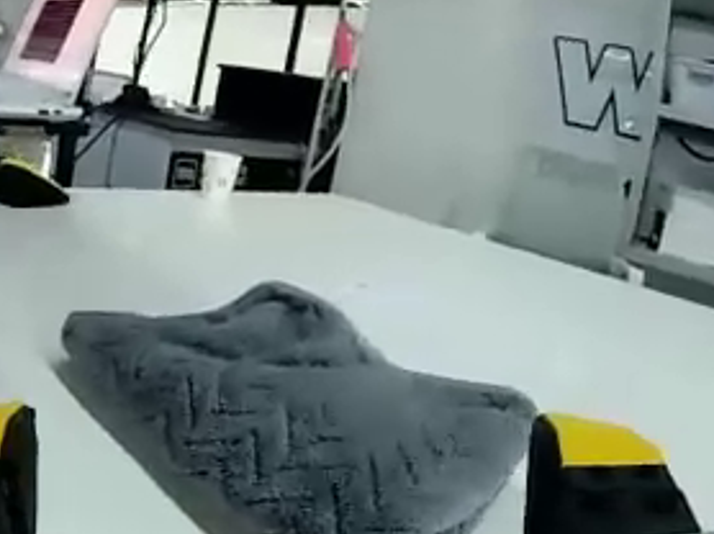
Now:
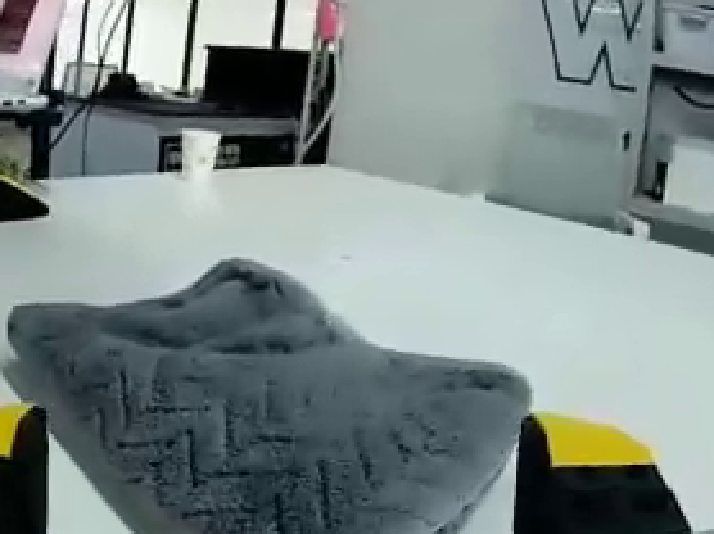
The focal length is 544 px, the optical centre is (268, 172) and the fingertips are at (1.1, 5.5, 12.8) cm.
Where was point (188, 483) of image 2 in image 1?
[254, 476]
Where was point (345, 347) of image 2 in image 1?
[375, 367]
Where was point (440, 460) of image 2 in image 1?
[466, 462]
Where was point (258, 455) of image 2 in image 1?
[317, 452]
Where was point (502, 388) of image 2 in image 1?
[513, 409]
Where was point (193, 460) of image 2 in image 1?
[258, 456]
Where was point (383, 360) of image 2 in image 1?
[411, 379]
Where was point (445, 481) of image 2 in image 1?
[471, 479]
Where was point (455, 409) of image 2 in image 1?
[476, 423]
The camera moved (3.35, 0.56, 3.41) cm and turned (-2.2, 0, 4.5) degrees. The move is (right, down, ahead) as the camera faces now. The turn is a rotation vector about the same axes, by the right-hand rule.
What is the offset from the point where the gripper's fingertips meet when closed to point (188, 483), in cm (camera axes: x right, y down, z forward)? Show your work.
In image 1: (254, 476)
Lens distortion: too large to triangulate
Estimated depth: about 17.8 cm
Right of the camera: about -3.0 cm
Down from the camera: about 11.7 cm
From the fingertips = (right, down, depth) - fingertips = (-3.0, 11.7, 17.8) - (1.1, 5.5, 12.8) = (-4.1, 6.2, 5.0) cm
Between the fingers? no
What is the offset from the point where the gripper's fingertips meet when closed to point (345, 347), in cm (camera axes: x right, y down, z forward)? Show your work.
In image 1: (375, 367)
Lens distortion: too large to triangulate
Estimated depth: about 28.1 cm
Right of the camera: about 4.1 cm
Down from the camera: about 9.5 cm
From the fingertips = (right, down, depth) - fingertips = (4.1, 9.5, 28.1) - (1.1, 5.5, 12.8) = (3.0, 4.0, 15.3) cm
Between the fingers? no
